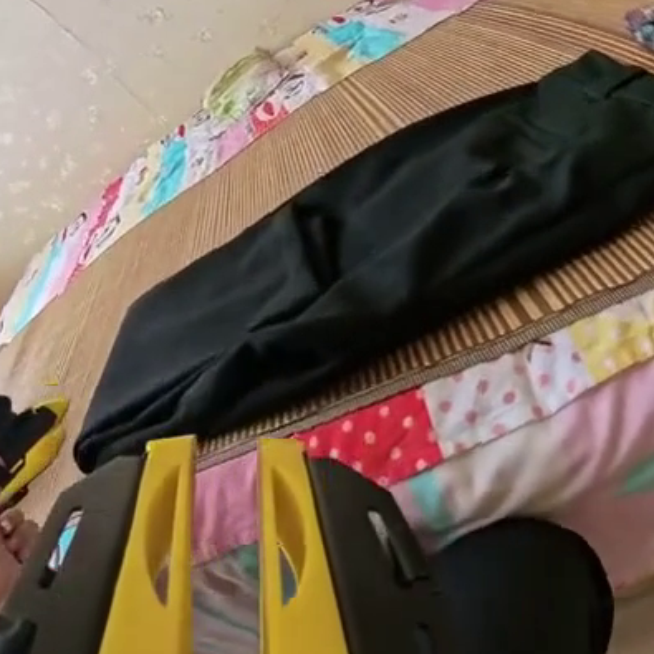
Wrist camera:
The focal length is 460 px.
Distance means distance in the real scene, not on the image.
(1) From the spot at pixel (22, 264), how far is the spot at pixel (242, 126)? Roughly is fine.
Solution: Measured in 3D, the distance from the spot at pixel (22, 264) to the spot at pixel (242, 126) is 130 cm.
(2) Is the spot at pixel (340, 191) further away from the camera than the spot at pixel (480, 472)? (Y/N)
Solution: Y
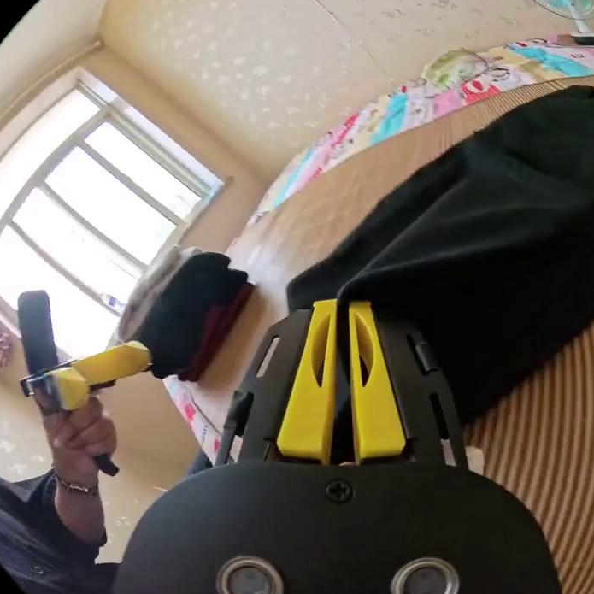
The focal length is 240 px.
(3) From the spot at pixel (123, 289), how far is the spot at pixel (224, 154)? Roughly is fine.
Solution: Measured in 3D, the distance from the spot at pixel (123, 289) to the spot at pixel (224, 154) is 123 cm.
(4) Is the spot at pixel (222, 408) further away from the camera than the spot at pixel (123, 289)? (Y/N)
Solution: N
